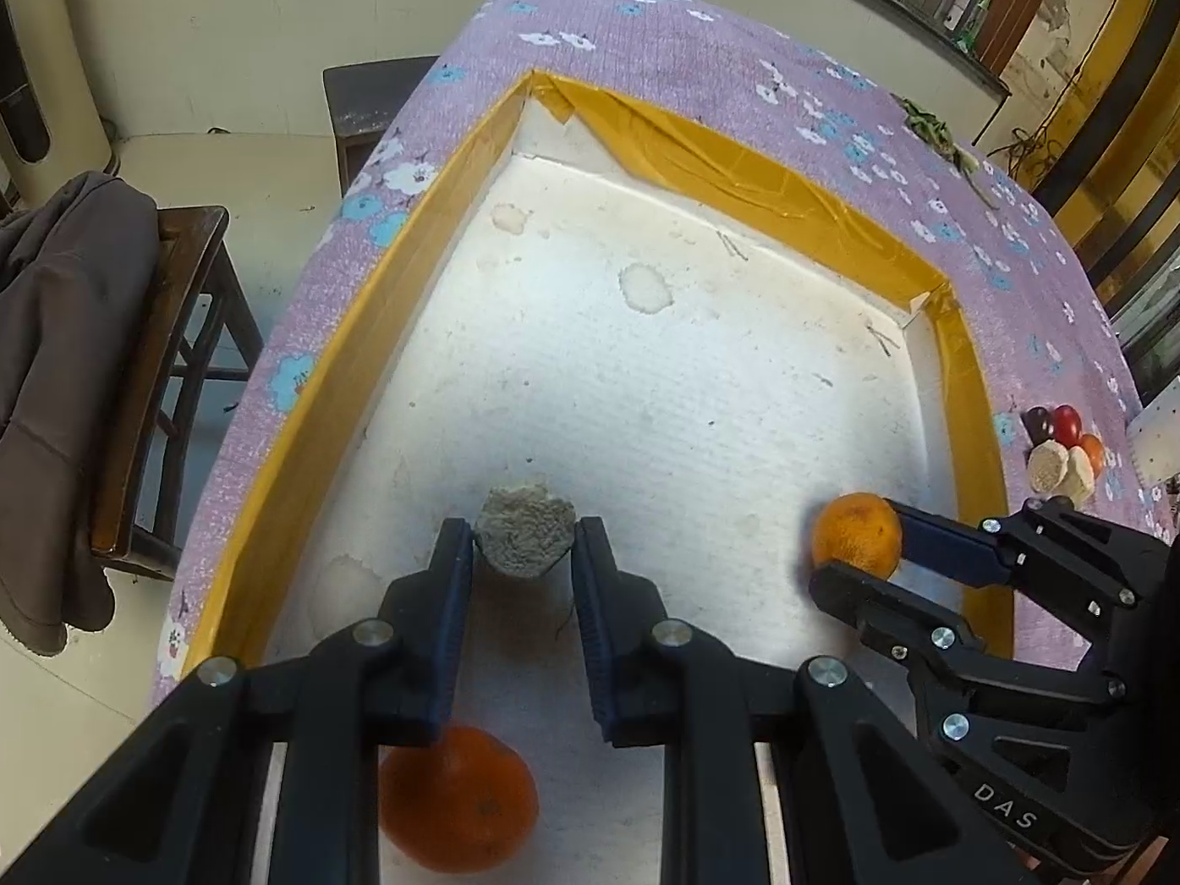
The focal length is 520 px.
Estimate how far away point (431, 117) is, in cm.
22.6
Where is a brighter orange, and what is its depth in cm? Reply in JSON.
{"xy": [458, 798], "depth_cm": 7.7}
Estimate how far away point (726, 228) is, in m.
0.212
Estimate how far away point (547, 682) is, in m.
0.116
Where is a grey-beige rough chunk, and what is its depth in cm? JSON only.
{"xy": [525, 531], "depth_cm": 11.3}
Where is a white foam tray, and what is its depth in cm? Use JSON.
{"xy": [612, 339], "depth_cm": 17.0}
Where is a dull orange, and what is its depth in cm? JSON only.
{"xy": [858, 534], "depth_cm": 12.8}
